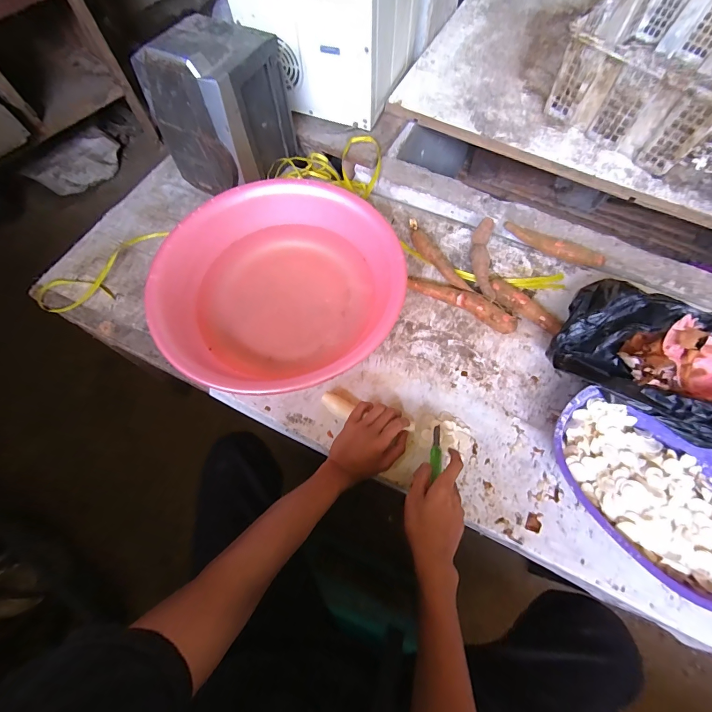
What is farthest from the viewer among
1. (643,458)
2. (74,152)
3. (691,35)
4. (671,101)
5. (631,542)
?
(74,152)

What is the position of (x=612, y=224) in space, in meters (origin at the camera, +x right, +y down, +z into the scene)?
(1.098, -0.563, 1.478)

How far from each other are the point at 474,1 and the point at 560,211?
83.4 cm

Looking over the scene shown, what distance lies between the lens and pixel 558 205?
58.28 inches

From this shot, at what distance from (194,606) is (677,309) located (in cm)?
69.1

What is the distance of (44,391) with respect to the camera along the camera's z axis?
1383mm

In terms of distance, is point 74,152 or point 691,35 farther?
point 74,152

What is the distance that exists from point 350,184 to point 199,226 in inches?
13.74

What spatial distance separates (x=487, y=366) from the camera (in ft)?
2.039

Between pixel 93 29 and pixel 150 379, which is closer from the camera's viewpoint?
pixel 150 379

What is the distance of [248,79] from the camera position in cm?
62.0

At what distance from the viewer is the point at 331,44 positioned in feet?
2.298

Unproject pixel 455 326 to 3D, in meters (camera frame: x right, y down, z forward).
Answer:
(0.187, -0.055, 0.652)

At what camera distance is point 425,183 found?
0.786m

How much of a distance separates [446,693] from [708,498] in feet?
1.486

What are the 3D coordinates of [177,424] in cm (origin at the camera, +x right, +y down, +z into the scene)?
(-62.8, 24.1, 122.0)

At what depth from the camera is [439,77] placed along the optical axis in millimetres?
860

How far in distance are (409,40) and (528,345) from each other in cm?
79.2

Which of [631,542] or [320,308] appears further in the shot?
[320,308]

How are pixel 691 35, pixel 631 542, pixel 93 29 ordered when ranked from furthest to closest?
pixel 93 29 > pixel 691 35 > pixel 631 542

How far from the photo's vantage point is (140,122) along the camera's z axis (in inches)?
70.49

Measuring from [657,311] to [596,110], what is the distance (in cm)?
52.5

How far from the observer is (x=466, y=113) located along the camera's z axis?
81.4cm
